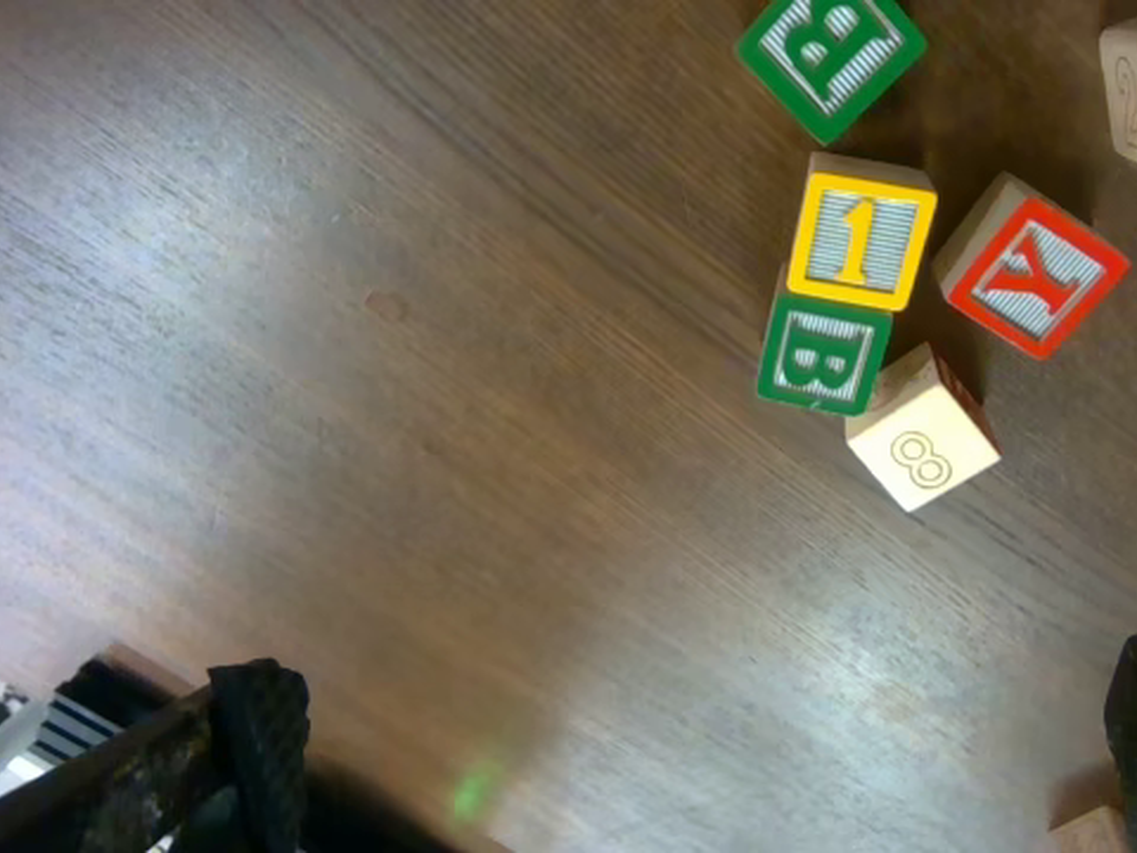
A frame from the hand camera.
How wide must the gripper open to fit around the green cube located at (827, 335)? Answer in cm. About 3.0 centimeters
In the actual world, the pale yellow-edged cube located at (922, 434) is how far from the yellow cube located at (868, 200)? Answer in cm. About 6.4 centimeters
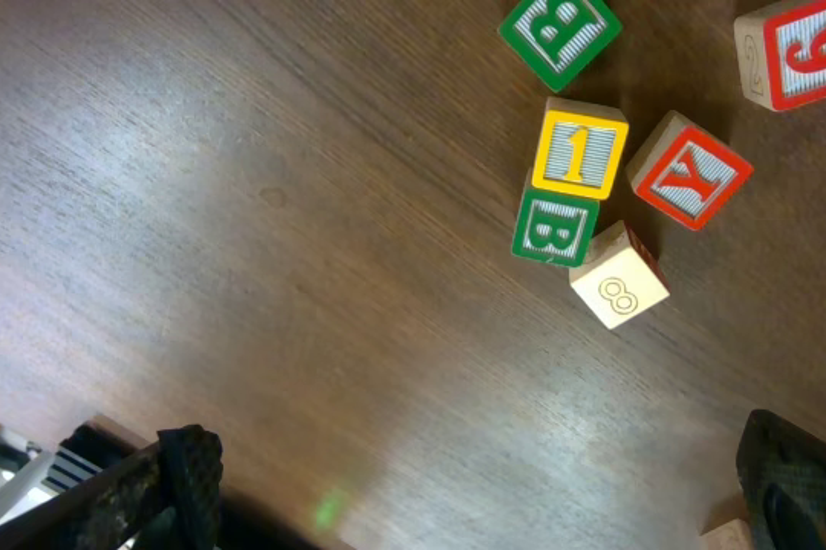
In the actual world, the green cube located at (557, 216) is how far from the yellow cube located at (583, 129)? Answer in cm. About 3.5 centimeters
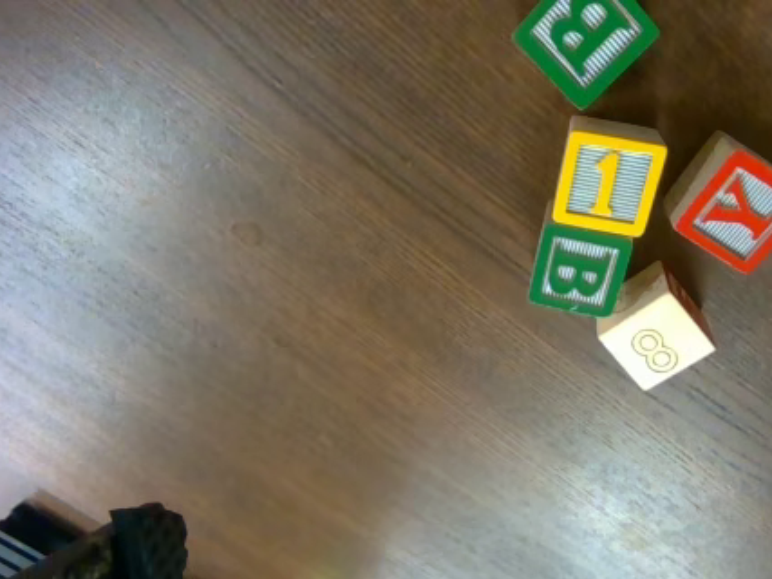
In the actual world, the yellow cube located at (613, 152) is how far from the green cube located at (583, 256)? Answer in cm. About 3.5 centimeters
